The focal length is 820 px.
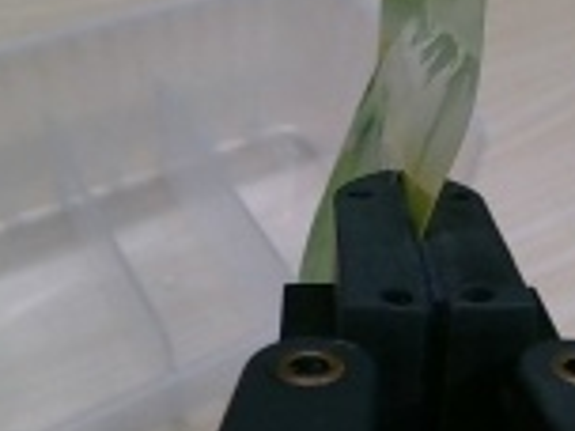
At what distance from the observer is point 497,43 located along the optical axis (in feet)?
1.657

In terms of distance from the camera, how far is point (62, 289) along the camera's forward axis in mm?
374

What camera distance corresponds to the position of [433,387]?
0.086 m

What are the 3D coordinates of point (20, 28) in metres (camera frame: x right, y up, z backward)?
(-0.152, 0.107, -0.485)

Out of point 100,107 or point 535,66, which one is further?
point 535,66

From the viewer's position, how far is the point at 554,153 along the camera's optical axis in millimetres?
447

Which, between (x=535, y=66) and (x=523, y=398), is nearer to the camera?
(x=523, y=398)

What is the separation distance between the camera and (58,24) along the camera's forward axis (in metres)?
0.491

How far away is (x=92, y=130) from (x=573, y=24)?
1.049 ft

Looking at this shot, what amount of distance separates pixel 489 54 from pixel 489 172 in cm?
9.9

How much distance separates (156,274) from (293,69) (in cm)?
12.0

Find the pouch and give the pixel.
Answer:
[414, 54]

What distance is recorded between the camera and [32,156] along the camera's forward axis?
375mm

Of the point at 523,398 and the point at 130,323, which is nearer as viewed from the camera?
the point at 523,398

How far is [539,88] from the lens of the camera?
0.480 metres

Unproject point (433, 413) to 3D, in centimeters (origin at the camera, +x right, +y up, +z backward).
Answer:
(1.6, -2.1, -8.7)

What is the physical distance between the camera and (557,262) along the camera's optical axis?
1.307 ft

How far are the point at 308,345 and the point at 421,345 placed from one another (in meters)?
0.012

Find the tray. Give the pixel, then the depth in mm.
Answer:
[17, 258], 382 mm
